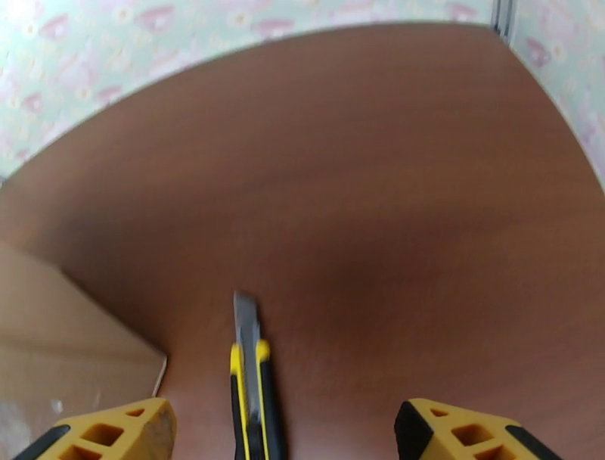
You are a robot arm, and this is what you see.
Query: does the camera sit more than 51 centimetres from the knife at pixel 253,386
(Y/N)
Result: N
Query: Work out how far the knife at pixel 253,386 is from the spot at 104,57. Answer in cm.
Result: The distance is about 54 centimetres.
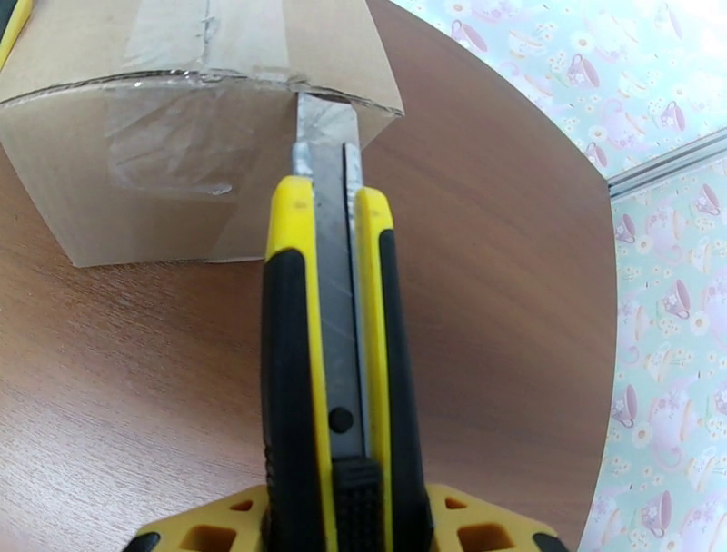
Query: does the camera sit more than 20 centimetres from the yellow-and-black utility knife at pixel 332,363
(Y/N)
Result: N
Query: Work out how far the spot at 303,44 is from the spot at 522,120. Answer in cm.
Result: The distance is about 46 centimetres.
